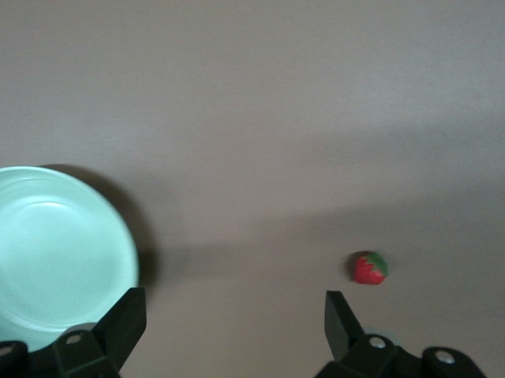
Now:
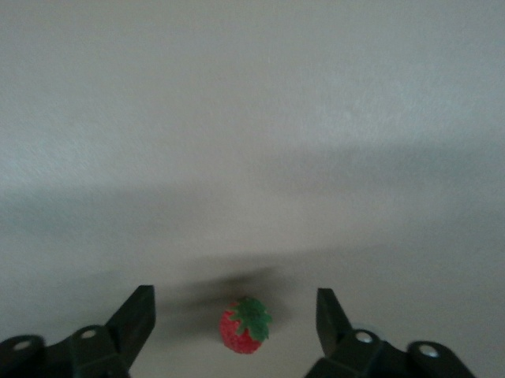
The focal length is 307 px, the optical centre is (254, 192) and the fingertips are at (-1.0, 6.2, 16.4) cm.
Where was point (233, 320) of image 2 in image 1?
[368, 263]
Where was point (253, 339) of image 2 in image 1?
[382, 274]
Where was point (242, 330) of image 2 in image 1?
[378, 269]
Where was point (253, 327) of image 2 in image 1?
[382, 267]
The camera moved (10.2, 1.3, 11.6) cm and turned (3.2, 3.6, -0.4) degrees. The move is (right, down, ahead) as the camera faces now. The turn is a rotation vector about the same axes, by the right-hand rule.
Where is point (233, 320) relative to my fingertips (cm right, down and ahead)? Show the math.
Match in image 1: (368, 263)
Lens distortion: small
Without the rotation = (368, 263) rotated by (-3.2, -3.6, 0.4) degrees = (347, 280)
Parallax in x = 347 − 233 = 114 px
Pixels from centre = 347 − 254 = 93 px
Depth = (focal length × move right − pixels from centre × move ahead) / parallax = (307 × 10.2 − 93 × 11.6) / 114 = (3131.4 − 1078.8) / 114 = 2052.6 / 114 = 18.0 cm
Right of the camera = (x − centre x) × depth / focal length = (233 − 254) × 18.0 / 307 = -1.2 cm
Down from the camera = (y − centre y) × depth / focal length = (320 − 192) × 18.0 / 307 = 7.5 cm
From the fingertips = (right, down, depth) − fingertips = (-1.2, 7.5, 18.0) − (-1.0, 6.2, 16.4) = (-0.2, 1.3, 1.6) cm
Is that point where the fingertips would close? maybe
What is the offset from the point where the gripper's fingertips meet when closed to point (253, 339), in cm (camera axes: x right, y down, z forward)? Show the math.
Match in image 1: (382, 274)
Lens distortion: small
Without the rotation = (382, 274) rotated by (-3.2, -3.6, 0.4) degrees = (361, 291)
Parallax in x = 361 − 253 = 108 px
Pixels from centre = 361 − 254 = 107 px
Depth = (focal length × move right − pixels from centre × move ahead) / parallax = (307 × 10.2 − 107 × 11.6) / 108 = (3131.4 − 1241.2) / 108 = 1890.2 / 108 = 17.5 cm
Right of the camera = (x − centre x) × depth / focal length = (253 − 254) × 17.5 / 307 = -0.1 cm
Down from the camera = (y − centre y) × depth / focal length = (339 − 192) × 17.5 / 307 = 8.4 cm
From the fingertips = (right, down, depth) − fingertips = (-0.1, 8.4, 17.5) − (-1.0, 6.2, 16.4) = (0.9, 2.2, 1.1) cm
Is that point where the fingertips would close? no
